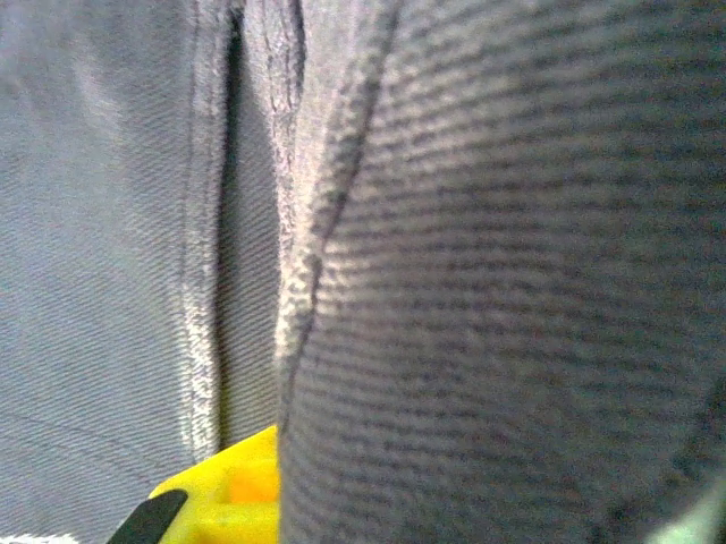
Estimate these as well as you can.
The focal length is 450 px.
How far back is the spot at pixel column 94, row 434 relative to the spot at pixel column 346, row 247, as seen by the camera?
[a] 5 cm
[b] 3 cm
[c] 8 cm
c
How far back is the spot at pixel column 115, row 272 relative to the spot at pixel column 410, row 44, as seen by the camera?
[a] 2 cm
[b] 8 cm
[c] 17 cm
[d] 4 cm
b
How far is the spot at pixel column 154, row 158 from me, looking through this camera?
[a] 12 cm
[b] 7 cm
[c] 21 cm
a
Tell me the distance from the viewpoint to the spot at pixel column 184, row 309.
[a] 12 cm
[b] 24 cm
a
